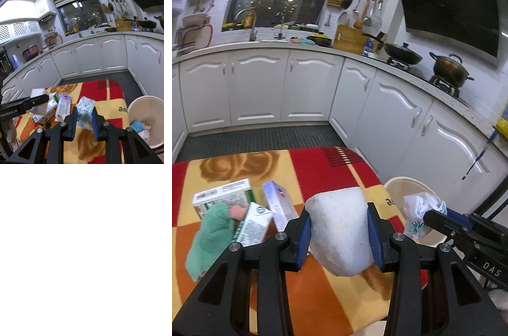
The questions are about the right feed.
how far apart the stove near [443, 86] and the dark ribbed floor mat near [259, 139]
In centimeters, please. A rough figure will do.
136 centimetres
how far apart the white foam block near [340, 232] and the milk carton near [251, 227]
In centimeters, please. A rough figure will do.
14 centimetres
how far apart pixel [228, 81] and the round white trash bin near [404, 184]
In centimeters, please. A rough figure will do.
131 centimetres
